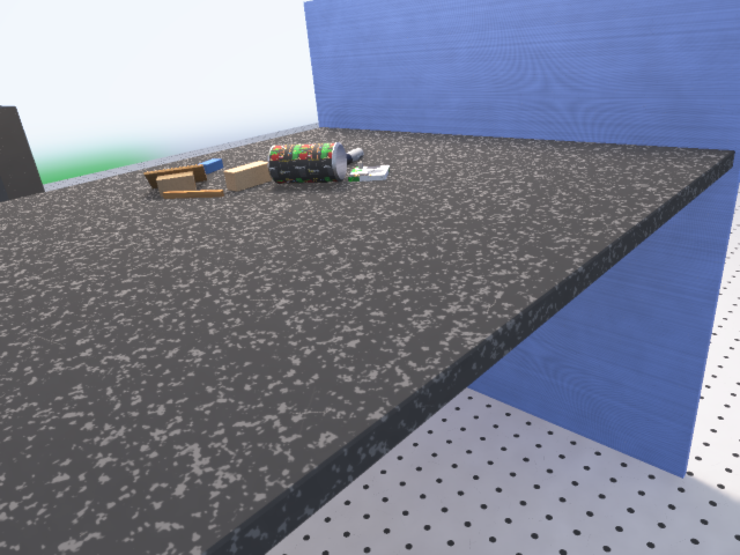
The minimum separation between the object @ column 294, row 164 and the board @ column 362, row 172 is 0.8 centimeters.
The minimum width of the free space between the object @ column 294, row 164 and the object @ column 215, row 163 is 19.8 centimeters.
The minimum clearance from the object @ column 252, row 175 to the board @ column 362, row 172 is 14.7 centimeters.
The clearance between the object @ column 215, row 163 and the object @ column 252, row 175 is 15.4 centimeters.
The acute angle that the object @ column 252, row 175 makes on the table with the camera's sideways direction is 49 deg.
